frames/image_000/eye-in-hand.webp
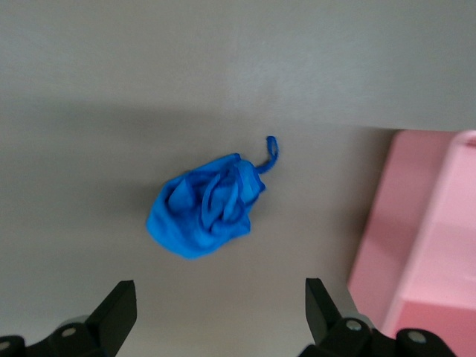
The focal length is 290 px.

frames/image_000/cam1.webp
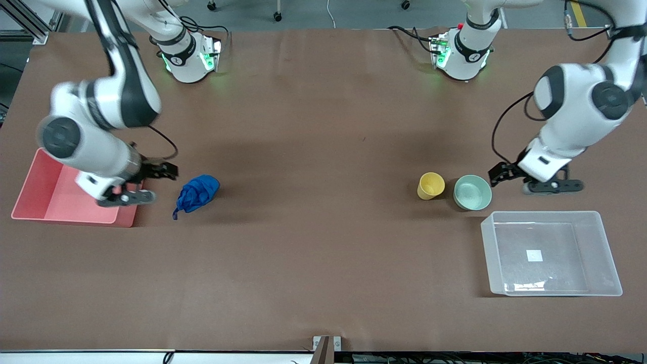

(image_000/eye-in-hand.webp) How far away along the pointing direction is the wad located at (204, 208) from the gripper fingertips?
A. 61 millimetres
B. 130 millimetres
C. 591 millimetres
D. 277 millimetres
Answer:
B.
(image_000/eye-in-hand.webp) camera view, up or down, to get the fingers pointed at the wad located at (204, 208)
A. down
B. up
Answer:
B.
